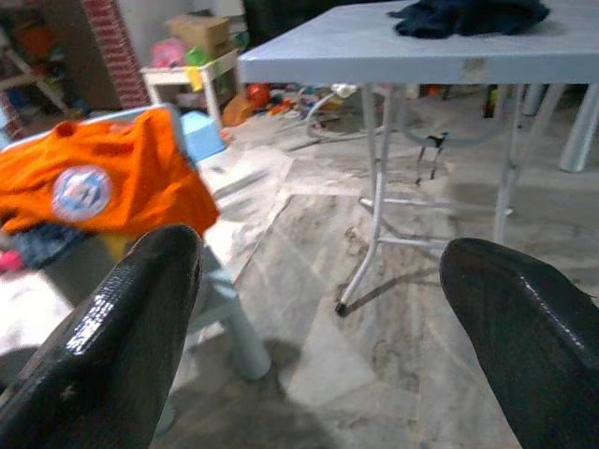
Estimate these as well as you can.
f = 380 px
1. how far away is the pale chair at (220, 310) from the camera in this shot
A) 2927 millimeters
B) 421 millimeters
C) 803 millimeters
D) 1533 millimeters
C)
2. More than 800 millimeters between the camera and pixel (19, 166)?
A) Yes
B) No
B)
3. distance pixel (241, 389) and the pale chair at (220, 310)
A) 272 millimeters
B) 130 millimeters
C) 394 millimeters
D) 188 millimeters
A)
